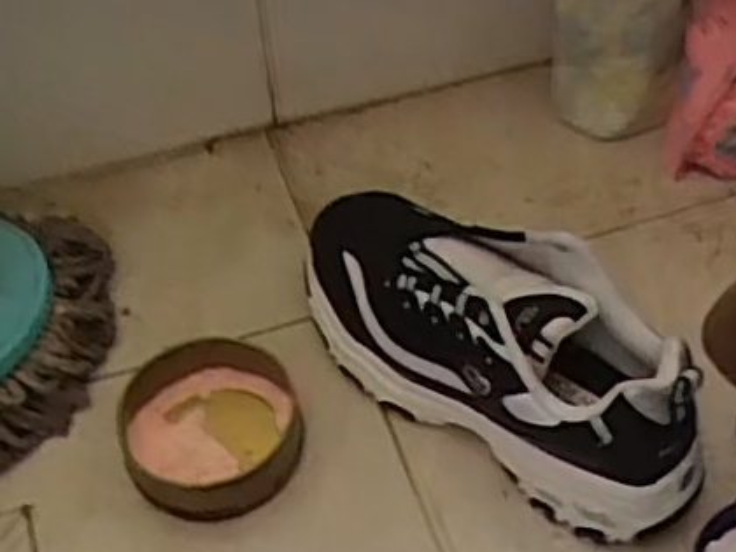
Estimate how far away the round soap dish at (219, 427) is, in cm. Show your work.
Edges: (117, 429), (304, 429)
Physical size across the view ≈ 10.6 cm
Size in pixels = 304 - 117 = 187 px
Focal length ≈ 1060 px
Depth = focal length × physical size / size in pixels = 1060 × 10.6 / 187 = 60.1 cm
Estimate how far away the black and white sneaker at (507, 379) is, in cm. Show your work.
Edges: (316, 215), (704, 479)
Physical size across the view ≈ 26.9 cm
Size in pixels = √((704 - 316)² + (479 - 215)²) = 469 px
Depth = focal length × physical size / size in pixels = 1060 × 26.9 / 469 = 60.8 cm
